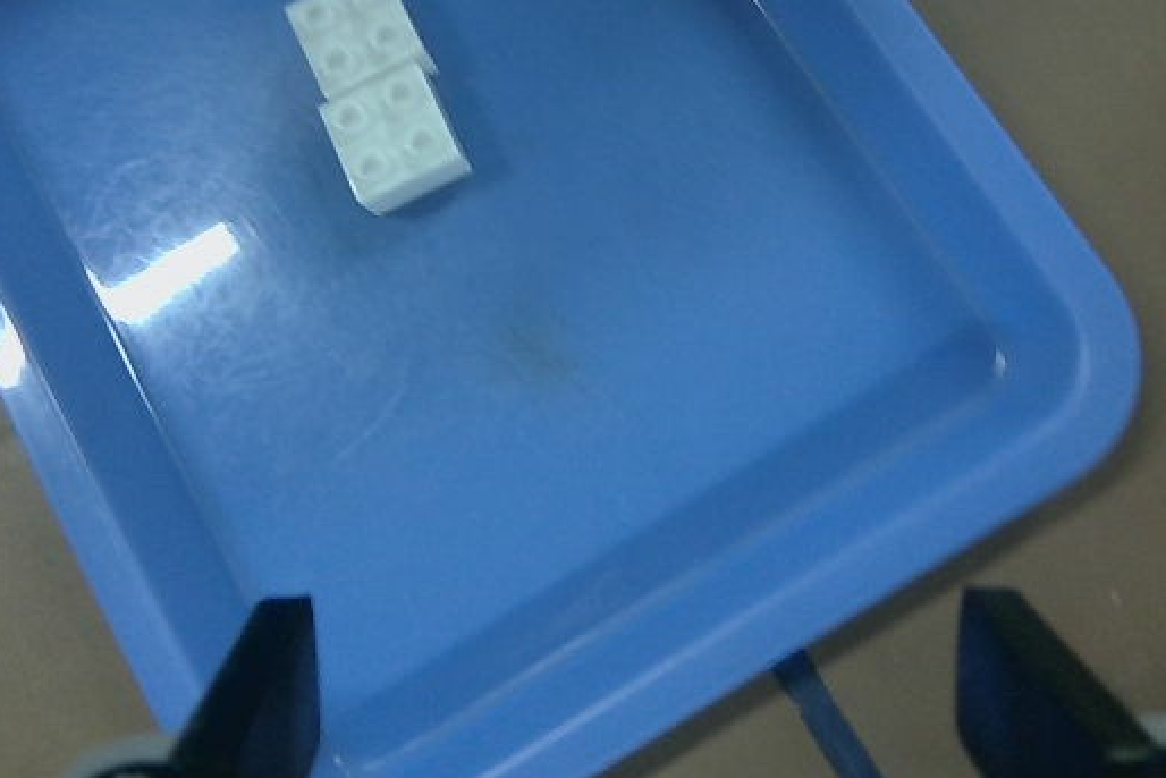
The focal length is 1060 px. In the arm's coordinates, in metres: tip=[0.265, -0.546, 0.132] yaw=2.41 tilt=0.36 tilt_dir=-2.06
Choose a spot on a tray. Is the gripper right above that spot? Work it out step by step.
Tray: at (590, 427)
Spot straight below the gripper: (646, 560)
Error right in the picture ~ -0.014 m
Error up in the picture ~ 0.035 m
Picture right, in the arm's axes = (cos(yaw), sin(yaw)) = (cos(2.41), sin(2.41)) = (-0.744, 0.668)
Picture up, in the arm's axes = (-sin(yaw), cos(yaw)) = (-0.668, -0.744)
Move = error right * picture right + error up * picture up = -0.014 * (-0.744, 0.668) + 0.035 * (-0.668, -0.744) = (-0.013, -0.035) m
New position = tip + move = (0.265, -0.546) + (-0.013, -0.035) = (0.252, -0.581) m
Distance to move = sqrt((-0.013)**2 + (-0.035)**2) = 0.037 m
Lined up (within 0.02 m)? 0.037 >= 0.02, so no
